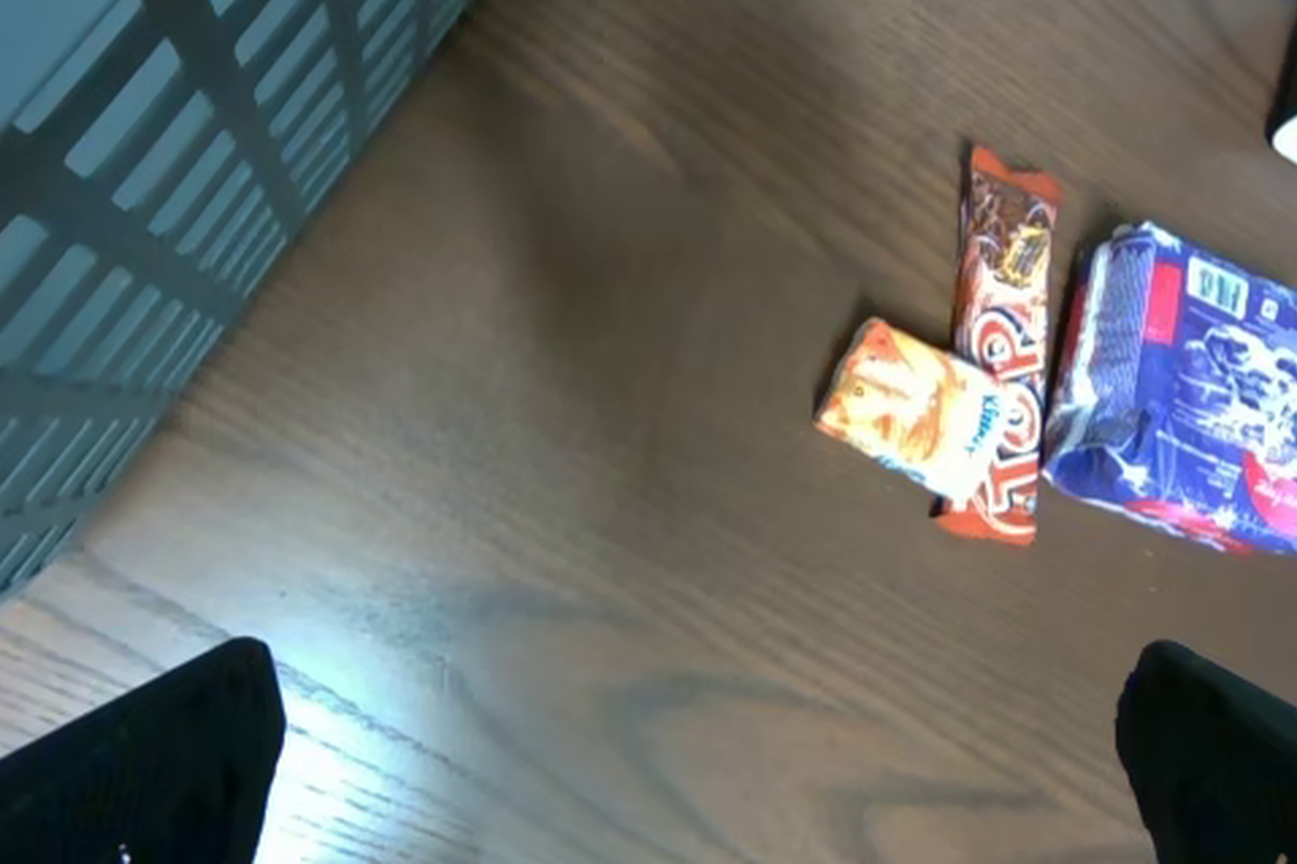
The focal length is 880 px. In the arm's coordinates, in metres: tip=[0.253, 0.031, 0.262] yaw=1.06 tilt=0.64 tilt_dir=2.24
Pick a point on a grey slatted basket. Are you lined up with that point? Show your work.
Grey slatted basket: pixel (25, 320)
Where the gripper would land, going straight down: (506, 545)
Error right in the picture ≈ -0.108 m
Error up in the picture ≈ 0.053 m
Picture right, in the arm's axes = (cos(yaw), sin(yaw)) = (cos(1.06), sin(1.06)) = (0.489, 0.872)
Picture up, in the arm's axes = (-sin(yaw), cos(yaw)) = (-0.872, 0.489)
Move = error right × picture right + error up × picture up = -0.108 × (0.489, 0.872) + 0.053 × (-0.872, 0.489) = (-0.099, -0.068) m
New position = tip + move = (0.253, 0.031) + (-0.099, -0.068) = (0.154, -0.037) m
Length of the move = √((-0.099)² + (-0.068)²) = 0.120 m
Lined up (within 0.02 m)? 0.120 ≥ 0.02, so no
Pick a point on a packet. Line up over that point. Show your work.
Packet: pixel (1011, 199)
Where the gripper would land, going straight down: (506, 545)
Error right in the picture ≈ 0.221 m
Error up in the picture ≈ 0.160 m
Picture right, in the arm's axes = (cos(yaw), sin(yaw)) = (cos(1.06), sin(1.06)) = (0.489, 0.872)
Picture up, in the arm's axes = (-sin(yaw), cos(yaw)) = (-0.872, 0.489)
Move = error right × picture right + error up × picture up = 0.221 × (0.489, 0.872) + 0.160 × (-0.872, 0.489) = (-0.031, 0.271) m
New position = tip + move = (0.253, 0.031) + (-0.031, 0.271) = (0.222, 0.302) m
Length of the move = √((-0.031)² + 0.271²) = 0.273 m
Lined up already (within 0.02 m)? 0.273 ≥ 0.02, so no
